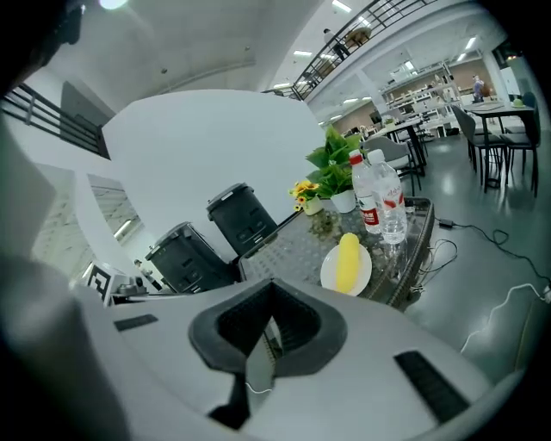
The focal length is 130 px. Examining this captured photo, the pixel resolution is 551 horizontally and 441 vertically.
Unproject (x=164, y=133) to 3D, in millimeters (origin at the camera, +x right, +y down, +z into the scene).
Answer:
(-1673, -1299, 1406)

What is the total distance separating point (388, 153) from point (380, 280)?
1394 mm

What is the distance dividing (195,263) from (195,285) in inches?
10.11

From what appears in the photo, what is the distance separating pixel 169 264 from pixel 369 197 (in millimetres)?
1652

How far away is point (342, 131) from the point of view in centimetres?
404.9

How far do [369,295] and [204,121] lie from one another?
2554 millimetres

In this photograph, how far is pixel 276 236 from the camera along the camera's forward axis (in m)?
0.699

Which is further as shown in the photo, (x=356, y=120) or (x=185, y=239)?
(x=356, y=120)

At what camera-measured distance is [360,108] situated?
313.4 centimetres

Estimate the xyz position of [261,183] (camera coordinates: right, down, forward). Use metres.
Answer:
(-0.224, -0.570, 2.030)

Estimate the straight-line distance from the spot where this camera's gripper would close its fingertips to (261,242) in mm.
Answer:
629

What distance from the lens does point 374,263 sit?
0.272 metres

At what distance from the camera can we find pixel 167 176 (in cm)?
149.5

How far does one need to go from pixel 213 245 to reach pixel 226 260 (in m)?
0.297

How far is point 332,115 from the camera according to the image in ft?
12.396

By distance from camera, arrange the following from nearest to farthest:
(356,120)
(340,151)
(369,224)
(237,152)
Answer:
(369,224), (340,151), (237,152), (356,120)

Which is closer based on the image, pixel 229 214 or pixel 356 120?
pixel 229 214

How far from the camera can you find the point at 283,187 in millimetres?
2255

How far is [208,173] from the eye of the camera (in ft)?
5.556

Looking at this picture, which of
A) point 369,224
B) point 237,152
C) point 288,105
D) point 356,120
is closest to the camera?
point 369,224

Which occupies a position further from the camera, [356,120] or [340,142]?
[356,120]

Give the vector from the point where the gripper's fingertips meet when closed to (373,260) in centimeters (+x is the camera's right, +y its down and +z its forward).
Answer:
(25.7, 5.4, 17.2)

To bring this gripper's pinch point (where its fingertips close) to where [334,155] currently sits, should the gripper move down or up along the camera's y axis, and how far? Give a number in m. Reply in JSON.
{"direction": "up", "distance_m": 0.257}

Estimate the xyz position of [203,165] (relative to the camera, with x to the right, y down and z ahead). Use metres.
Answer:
(-1.028, -0.760, 1.659)

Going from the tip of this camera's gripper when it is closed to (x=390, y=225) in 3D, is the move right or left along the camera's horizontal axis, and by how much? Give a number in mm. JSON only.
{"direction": "right", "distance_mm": 277}

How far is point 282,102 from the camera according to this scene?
7.210 ft

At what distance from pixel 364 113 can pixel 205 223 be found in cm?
552.3
